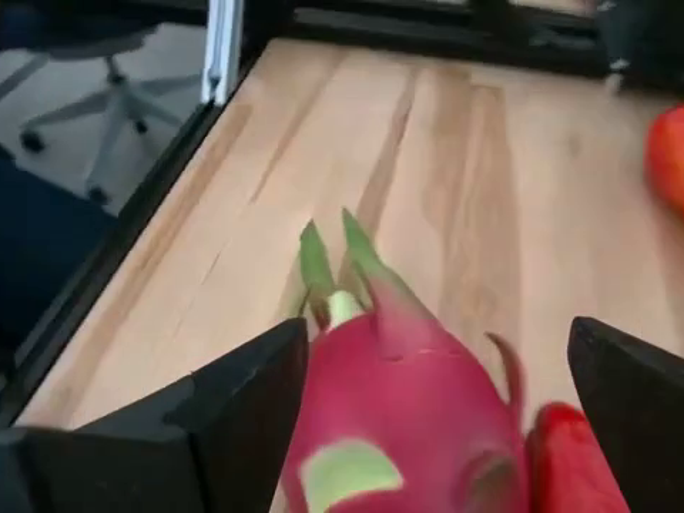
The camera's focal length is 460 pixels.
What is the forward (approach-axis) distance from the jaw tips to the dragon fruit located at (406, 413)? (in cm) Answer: Around 2.5 cm forward.
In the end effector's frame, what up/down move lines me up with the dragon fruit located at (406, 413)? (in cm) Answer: Go 4.3 cm down.
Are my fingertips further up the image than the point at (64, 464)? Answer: Yes.
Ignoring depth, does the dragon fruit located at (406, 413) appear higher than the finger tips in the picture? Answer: No.
